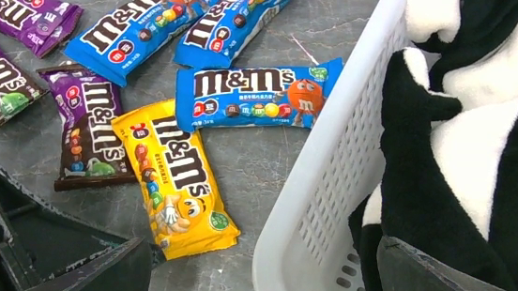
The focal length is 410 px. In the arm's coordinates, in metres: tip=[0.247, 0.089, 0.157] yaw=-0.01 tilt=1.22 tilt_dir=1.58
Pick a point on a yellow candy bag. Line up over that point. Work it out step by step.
Yellow candy bag: at (193, 227)
Spot straight below the gripper: (268, 266)
Gap right in the image ≈ -0.056 m
Gap up in the image ≈ 0.041 m
Image right, in the arm's axes = (cos(yaw), sin(yaw)) = (cos(-0.01), sin(-0.01)) = (1.000, -0.010)
Image up, in the arm's axes = (-sin(yaw), cos(yaw)) = (0.010, 1.000)
Move = gap right · image right + gap up · image up = -0.056 · (1.000, -0.010) + 0.041 · (0.010, 1.000) = (-0.056, 0.042) m
New position = tip + move = (0.247, 0.089) + (-0.056, 0.042) = (0.191, 0.131) m
Distance to move = √((-0.056)² + 0.042²) = 0.070 m
Lined up to begin with (within 0.02 m)? 0.070 ≥ 0.02, so no
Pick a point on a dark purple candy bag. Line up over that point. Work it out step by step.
Dark purple candy bag: at (30, 16)
Spot straight below the gripper: (268, 266)
Gap right in the image ≈ -0.215 m
Gap up in the image ≈ 0.236 m
Image right, in the arm's axes = (cos(yaw), sin(yaw)) = (cos(-0.01), sin(-0.01)) = (1.000, -0.010)
Image up, in the arm's axes = (-sin(yaw), cos(yaw)) = (0.010, 1.000)
Move = gap right · image right + gap up · image up = -0.215 · (1.000, -0.010) + 0.236 · (0.010, 1.000) = (-0.213, 0.238) m
New position = tip + move = (0.247, 0.089) + (-0.213, 0.238) = (0.034, 0.327) m
Distance to move = √((-0.213)² + 0.238²) = 0.319 m
Lined up to begin with (within 0.02 m)? 0.319 ≥ 0.02, so no
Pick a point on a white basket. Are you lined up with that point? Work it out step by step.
White basket: at (306, 267)
Spot straight below the gripper: (268, 266)
Gap right in the image ≈ 0.020 m
Gap up in the image ≈ 0.008 m
Image right, in the arm's axes = (cos(yaw), sin(yaw)) = (cos(-0.01), sin(-0.01)) = (1.000, -0.010)
Image up, in the arm's axes = (-sin(yaw), cos(yaw)) = (0.010, 1.000)
Move = gap right · image right + gap up · image up = 0.020 · (1.000, -0.010) + 0.008 · (0.010, 1.000) = (0.020, 0.008) m
New position = tip + move = (0.247, 0.089) + (0.020, 0.008) = (0.267, 0.097) m
Distance to move = √(0.020² + 0.008²) = 0.022 m
Lined up (within 0.02 m)? 0.022 ≥ 0.02, so no
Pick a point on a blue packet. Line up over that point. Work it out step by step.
Blue packet: at (129, 34)
Spot straight below the gripper: (268, 266)
Gap right in the image ≈ -0.118 m
Gap up in the image ≈ 0.204 m
Image right, in the arm's axes = (cos(yaw), sin(yaw)) = (cos(-0.01), sin(-0.01)) = (1.000, -0.010)
Image up, in the arm's axes = (-sin(yaw), cos(yaw)) = (0.010, 1.000)
Move = gap right · image right + gap up · image up = -0.118 · (1.000, -0.010) + 0.204 · (0.010, 1.000) = (-0.116, 0.205) m
New position = tip + move = (0.247, 0.089) + (-0.116, 0.205) = (0.131, 0.294) m
Distance to move = √((-0.116)² + 0.205²) = 0.236 m
Lined up to begin with (within 0.02 m)? 0.236 ≥ 0.02, so no
